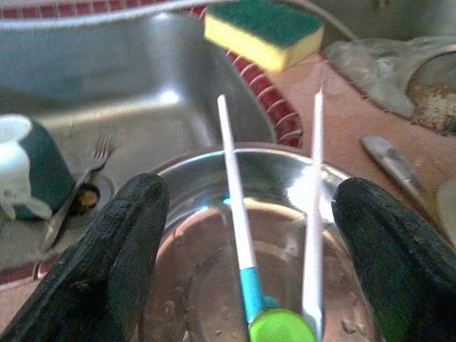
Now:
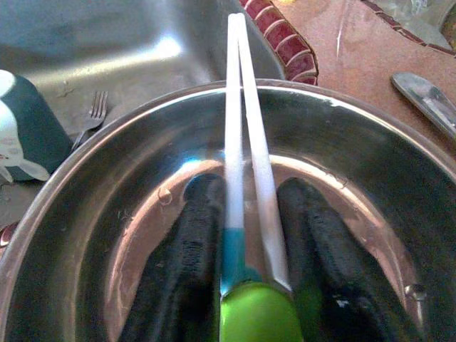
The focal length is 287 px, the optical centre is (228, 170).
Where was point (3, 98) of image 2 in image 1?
[20, 142]
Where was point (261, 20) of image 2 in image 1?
[255, 86]
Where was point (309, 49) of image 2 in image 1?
[295, 113]
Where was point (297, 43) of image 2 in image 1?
[285, 107]
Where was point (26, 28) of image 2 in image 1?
[42, 78]
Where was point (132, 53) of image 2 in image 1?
[135, 101]
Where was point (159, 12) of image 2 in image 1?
[163, 67]
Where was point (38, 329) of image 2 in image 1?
out of view
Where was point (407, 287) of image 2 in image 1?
hidden
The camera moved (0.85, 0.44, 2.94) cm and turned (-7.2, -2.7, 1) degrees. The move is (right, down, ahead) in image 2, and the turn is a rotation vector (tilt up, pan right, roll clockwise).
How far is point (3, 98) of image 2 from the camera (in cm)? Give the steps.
In image 1: (20, 142)
Lens distortion: small
With the camera's turn undone = (20, 142) rotated by (7.2, 2.7, -1) degrees = (35, 110)
Shift in x = 35 − 3 = 32 px
Pixels from centre = 35 − 228 = -193 px
Depth = (focal length × move right − pixels from centre × move ahead) / shift = (287 × 0.85 − (-193) × 2.94) / 32 = (243.95 − (-567.42)) / 32 = 811.37 / 32 = 25.4 cm
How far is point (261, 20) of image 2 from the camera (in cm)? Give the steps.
In image 1: (255, 86)
Lens distortion: small
With the camera's turn undone = (255, 86) rotated by (7.2, 2.7, -1) degrees = (268, 44)
Shift in y = 44 − 20 = 24 px
Pixels from centre = 44 − 170 = -126 px
Depth = (focal length × move down − pixels from centre × move ahead) / shift = (287 × 0.44 − (-126) × 2.94) / 24 = (126.28 − (-370.44)) / 24 = 496.72 / 24 = 20.7 cm
